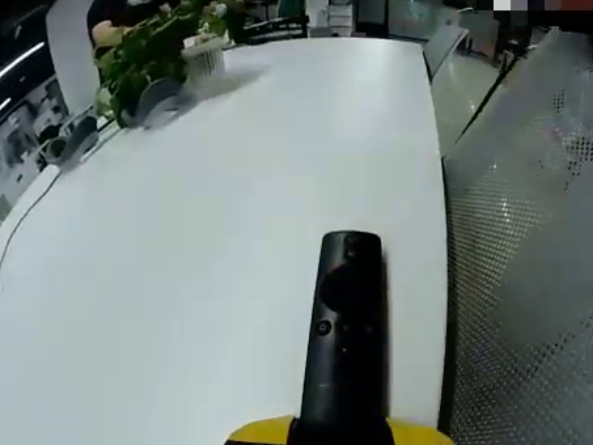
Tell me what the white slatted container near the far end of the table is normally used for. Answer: It is normally used for holding things, such as a plant or small items.
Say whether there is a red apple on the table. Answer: No, there is no red apple on the table.
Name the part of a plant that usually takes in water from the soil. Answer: The roots usually take in water from the soil.
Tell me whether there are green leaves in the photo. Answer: Yes, there are.
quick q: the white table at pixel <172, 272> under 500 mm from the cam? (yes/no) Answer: Yes.
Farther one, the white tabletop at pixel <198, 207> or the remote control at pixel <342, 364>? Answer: white tabletop
